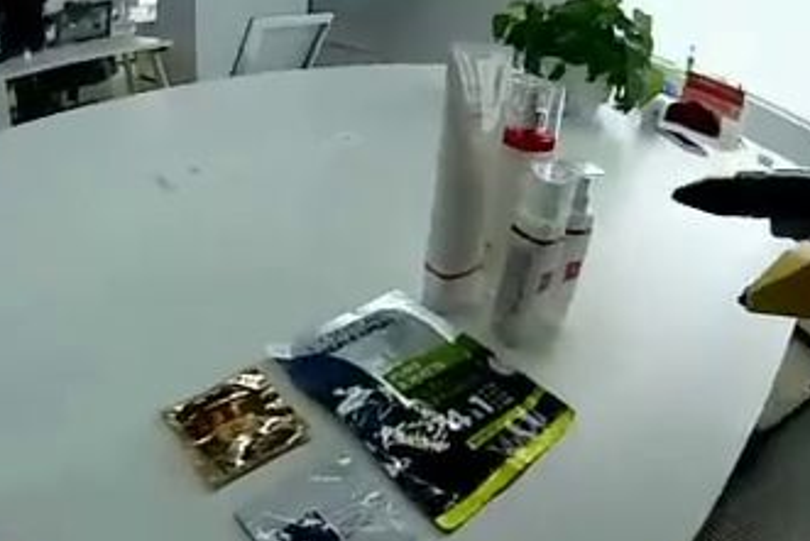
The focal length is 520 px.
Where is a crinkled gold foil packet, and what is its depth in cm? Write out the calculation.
Pixel: (241, 424)
Edges: (190, 450), (282, 399)
Size in pixels = sqrt((282 - 190)**2 + (450 - 399)**2) = 105 px
Actual size ~ 6.0 cm
Depth = focal length * actual size / size in pixels = 520 * 6.0 / 105 = 29.7 cm
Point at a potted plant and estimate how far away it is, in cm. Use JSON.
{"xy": [588, 33], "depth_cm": 80.7}
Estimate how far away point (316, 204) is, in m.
0.511
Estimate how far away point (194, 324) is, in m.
0.350
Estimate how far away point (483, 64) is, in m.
0.265
